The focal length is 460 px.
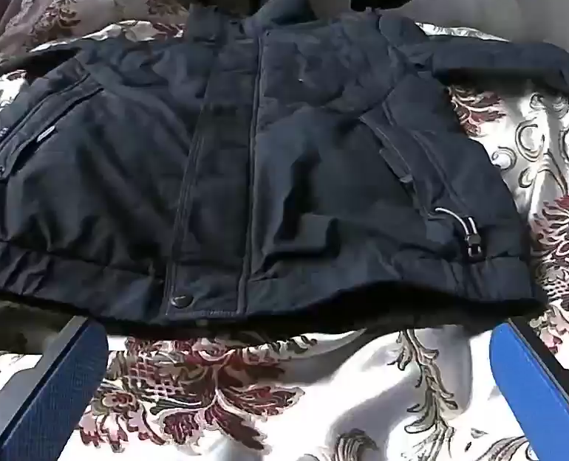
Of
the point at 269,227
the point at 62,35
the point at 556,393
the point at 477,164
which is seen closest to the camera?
the point at 556,393

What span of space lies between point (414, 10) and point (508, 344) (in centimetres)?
226.2

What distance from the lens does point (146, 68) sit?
0.483m

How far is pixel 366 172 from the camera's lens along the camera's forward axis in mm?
351

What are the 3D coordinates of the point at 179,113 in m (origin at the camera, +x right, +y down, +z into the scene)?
(-0.098, -0.107, 0.403)

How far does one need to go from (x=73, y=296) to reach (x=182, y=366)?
83 mm

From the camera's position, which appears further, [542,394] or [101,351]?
[101,351]

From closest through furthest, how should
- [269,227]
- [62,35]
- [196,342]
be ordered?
[196,342]
[269,227]
[62,35]

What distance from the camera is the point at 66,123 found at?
0.335 metres

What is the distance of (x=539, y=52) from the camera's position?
18.61 inches

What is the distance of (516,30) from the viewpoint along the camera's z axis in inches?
73.81

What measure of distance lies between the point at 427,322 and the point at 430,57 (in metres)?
0.377

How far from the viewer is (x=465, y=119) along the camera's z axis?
473 millimetres

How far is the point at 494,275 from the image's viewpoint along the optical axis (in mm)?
283

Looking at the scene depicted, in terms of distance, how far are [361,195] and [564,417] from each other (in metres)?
0.273

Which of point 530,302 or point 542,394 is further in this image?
point 530,302

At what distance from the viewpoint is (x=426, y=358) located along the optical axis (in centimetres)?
26.5

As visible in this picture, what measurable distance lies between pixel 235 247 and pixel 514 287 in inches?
7.60

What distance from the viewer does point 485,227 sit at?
0.308 m

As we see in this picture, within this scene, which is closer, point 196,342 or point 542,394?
point 542,394

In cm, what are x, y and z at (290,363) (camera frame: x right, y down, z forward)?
(0.3, 8.2, 27.2)

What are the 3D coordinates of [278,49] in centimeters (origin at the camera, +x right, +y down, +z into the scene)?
(-0.9, -23.9, 56.3)

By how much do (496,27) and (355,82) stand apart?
6.198ft
